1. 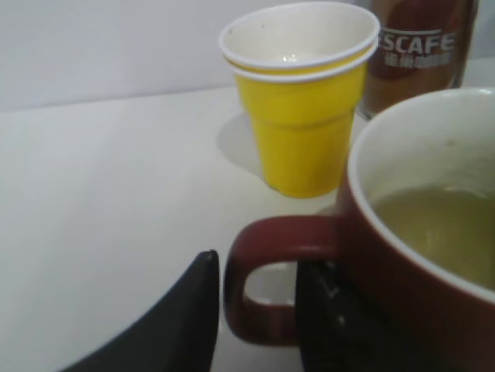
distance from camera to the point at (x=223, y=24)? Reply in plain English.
Roughly 0.292 m.

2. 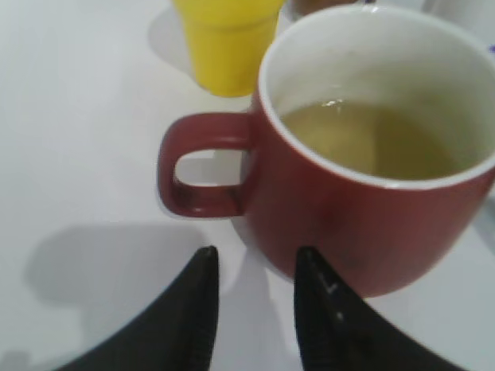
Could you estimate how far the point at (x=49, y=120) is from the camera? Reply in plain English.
I'd say 0.221 m.

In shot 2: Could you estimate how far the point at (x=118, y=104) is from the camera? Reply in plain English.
Roughly 0.227 m from the viewpoint.

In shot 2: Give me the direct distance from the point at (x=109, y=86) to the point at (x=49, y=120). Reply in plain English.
The distance is about 0.039 m.

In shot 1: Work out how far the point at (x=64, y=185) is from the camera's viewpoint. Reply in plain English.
Its depth is about 0.251 m.

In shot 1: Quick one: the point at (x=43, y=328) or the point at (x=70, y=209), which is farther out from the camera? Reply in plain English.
I think the point at (x=70, y=209).

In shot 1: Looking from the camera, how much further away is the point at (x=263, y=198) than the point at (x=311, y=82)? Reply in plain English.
The point at (x=263, y=198) is 0.061 m farther back.

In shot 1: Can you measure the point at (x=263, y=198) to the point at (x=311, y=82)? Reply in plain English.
The distance is about 0.080 m.

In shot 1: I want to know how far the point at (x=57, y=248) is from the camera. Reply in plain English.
Roughly 0.209 m.

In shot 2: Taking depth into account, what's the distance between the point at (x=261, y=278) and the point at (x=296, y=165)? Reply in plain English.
That's roughly 0.075 m.

